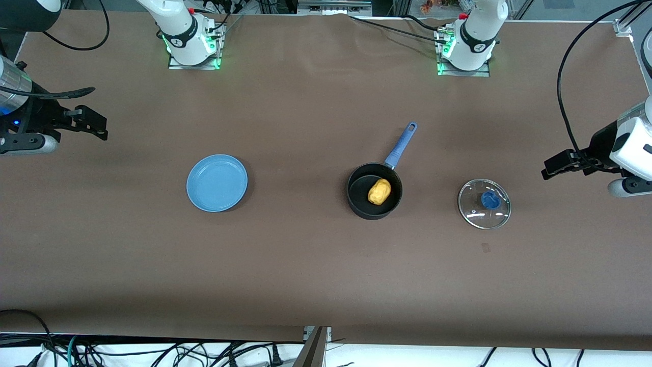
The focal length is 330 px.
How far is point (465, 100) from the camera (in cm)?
121.2
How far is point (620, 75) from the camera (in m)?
1.25
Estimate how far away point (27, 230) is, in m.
1.06
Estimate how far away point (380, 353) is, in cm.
95.1
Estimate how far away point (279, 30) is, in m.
1.30
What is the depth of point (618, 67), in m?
1.27
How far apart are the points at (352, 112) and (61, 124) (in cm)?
83.9
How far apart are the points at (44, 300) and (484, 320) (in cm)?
131.0
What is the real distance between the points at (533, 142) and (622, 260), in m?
0.45
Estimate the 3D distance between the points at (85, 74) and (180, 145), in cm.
49.6
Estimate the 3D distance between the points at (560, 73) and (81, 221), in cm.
176.3
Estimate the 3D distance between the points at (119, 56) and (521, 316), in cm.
164.9
